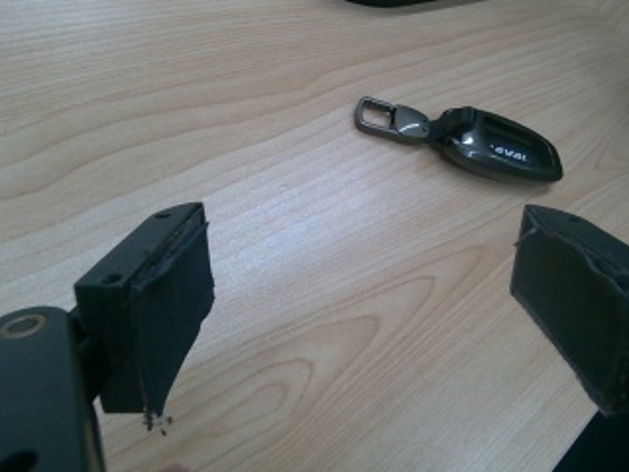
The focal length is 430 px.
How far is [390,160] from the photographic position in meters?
0.229

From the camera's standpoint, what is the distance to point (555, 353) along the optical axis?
21.4cm

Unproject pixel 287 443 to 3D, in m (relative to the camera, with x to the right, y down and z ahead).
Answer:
(-0.010, 0.076, 0.157)

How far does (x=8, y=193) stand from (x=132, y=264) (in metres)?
0.118

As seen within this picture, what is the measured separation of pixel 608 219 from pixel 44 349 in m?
0.318

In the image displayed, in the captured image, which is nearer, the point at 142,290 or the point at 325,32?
the point at 142,290

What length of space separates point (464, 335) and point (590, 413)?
0.261 ft

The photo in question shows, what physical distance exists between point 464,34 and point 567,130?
102mm

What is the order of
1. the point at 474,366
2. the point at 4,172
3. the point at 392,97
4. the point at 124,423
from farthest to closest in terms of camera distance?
the point at 392,97 > the point at 474,366 > the point at 4,172 > the point at 124,423

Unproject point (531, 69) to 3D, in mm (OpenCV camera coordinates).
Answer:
(166, -127, 317)

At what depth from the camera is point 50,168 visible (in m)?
0.170

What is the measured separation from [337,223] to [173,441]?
11.1cm

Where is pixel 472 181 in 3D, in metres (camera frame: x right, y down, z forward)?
(0.093, -0.032, 0.245)

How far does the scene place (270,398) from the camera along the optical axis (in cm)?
16.1

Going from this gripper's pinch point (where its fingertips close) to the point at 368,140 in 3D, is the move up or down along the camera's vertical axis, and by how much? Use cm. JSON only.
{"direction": "up", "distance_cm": 4.7}

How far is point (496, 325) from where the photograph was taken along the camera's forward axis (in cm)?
20.9

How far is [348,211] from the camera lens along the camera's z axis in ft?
0.680

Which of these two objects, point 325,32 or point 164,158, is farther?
point 325,32

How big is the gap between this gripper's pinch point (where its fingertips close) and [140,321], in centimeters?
5.5

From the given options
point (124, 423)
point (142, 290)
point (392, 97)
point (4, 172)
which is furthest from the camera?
point (392, 97)

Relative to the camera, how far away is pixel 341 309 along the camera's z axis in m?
0.185

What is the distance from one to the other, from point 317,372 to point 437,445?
0.196ft

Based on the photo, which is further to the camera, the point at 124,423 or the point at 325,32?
the point at 325,32

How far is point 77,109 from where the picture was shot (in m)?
0.183

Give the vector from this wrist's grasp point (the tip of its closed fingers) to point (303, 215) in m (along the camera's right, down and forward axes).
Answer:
(-0.015, -0.005, 0.091)

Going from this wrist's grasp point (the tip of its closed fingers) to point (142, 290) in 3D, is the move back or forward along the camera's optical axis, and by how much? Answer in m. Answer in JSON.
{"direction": "back", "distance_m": 0.035}

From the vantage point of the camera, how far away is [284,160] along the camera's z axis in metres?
0.207
